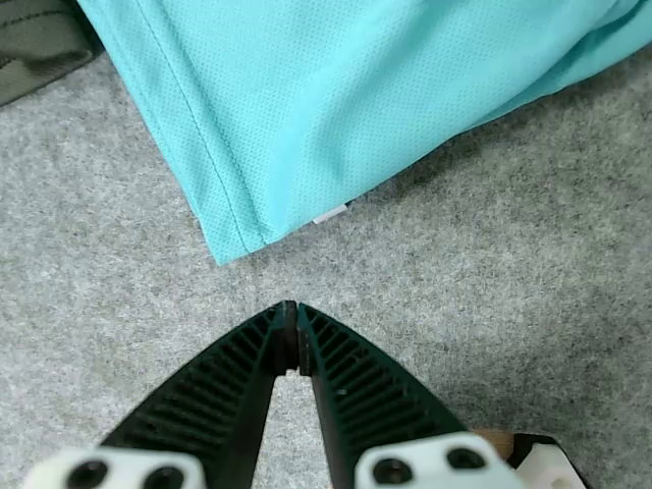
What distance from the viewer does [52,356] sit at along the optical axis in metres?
0.207

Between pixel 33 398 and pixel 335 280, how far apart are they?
0.153 m

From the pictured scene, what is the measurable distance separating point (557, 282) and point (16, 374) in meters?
0.232

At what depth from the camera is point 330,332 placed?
11.8cm

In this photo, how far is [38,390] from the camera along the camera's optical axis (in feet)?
0.696

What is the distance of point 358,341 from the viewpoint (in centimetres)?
10.9

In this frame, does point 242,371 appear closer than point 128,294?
Yes

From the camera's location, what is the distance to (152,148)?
17.7 cm

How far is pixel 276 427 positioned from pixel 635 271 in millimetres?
150

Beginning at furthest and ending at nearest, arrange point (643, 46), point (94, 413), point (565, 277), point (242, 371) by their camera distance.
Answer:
point (94, 413), point (565, 277), point (643, 46), point (242, 371)

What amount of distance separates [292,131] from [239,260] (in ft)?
0.182

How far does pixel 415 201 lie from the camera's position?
0.553 feet

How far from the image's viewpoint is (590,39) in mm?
140

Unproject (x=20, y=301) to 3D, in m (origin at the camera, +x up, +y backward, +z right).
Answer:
(-0.026, -0.202, -0.127)

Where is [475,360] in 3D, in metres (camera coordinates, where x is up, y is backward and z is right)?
(-0.046, -0.179, 0.062)

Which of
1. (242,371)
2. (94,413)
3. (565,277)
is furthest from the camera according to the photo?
(94,413)

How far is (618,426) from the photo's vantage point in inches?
6.96

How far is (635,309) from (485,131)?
84 mm

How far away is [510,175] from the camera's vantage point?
162 mm

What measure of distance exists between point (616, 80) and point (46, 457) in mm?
282

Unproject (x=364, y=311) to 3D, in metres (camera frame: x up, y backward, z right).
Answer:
(-0.028, -0.181, 0.020)

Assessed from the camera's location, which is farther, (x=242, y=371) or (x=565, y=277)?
(x=565, y=277)

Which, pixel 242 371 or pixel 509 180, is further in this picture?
pixel 509 180
